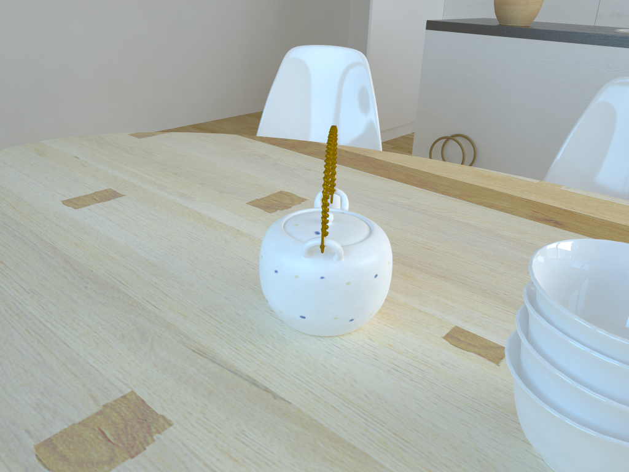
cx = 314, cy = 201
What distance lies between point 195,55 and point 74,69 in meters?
0.96

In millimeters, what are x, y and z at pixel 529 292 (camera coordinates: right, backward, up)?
(172, -434, -73)

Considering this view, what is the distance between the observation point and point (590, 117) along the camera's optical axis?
54.3 inches

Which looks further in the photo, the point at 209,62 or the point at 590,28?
the point at 209,62

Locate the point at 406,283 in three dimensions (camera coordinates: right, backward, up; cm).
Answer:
(12, -69, -10)

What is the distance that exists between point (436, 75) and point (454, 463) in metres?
2.17

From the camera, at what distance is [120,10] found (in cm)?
364

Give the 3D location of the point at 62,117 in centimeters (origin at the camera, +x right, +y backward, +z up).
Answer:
(-164, -353, 55)

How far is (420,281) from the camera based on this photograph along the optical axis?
2.29 ft

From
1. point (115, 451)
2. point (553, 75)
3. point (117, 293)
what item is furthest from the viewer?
point (553, 75)

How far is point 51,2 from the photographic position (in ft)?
10.8

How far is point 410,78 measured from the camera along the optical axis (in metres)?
4.09

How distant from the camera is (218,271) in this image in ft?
2.30

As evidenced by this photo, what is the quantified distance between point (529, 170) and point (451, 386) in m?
1.93

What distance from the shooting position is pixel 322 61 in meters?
1.71

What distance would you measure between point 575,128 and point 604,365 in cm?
119

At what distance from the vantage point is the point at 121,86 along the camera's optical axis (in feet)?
12.4

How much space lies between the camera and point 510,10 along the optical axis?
2.22 meters

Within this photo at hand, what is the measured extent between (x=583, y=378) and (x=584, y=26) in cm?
242

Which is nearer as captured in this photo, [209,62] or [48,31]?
[48,31]

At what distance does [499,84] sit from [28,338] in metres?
2.09

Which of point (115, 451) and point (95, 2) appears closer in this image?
point (115, 451)

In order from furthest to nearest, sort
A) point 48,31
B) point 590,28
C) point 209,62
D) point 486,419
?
1. point 209,62
2. point 48,31
3. point 590,28
4. point 486,419
